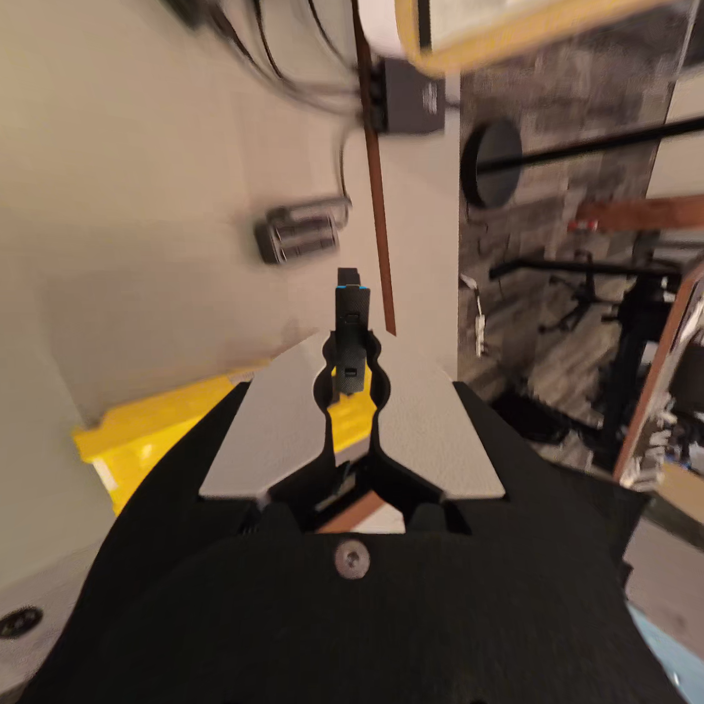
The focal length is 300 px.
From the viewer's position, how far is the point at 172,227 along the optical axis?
280 mm

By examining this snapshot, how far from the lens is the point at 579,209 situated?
2.070 meters

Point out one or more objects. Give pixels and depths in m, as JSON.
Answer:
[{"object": "yellow bin", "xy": [159, 431], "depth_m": 0.233}, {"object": "battery", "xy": [352, 334], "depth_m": 0.134}]

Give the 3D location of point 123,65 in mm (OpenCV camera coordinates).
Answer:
(-180, -225, 232)

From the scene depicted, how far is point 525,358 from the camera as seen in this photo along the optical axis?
2.317 metres

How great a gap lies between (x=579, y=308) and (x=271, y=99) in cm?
268.7

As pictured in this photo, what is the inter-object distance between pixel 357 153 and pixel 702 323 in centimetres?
181.4

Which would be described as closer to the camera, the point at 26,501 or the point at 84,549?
the point at 26,501

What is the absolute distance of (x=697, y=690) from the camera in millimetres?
4297

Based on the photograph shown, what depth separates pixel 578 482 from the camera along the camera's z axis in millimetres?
869

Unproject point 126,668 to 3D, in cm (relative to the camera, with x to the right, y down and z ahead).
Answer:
(-3.0, 4.2, 3.9)

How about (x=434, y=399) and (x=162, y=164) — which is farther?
(x=162, y=164)

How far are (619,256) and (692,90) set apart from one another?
1.267 meters

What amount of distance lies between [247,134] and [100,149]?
12.5 centimetres

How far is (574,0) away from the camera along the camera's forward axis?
0.205 meters

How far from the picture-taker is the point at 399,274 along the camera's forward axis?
17.98 inches

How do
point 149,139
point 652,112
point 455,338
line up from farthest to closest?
1. point 652,112
2. point 455,338
3. point 149,139

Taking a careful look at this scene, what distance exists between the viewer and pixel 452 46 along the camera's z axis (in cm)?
24.4
